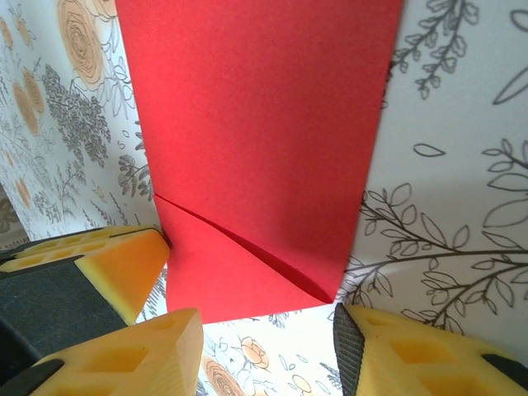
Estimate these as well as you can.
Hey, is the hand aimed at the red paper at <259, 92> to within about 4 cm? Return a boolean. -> false
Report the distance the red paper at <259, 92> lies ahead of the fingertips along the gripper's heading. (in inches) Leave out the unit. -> 0.7
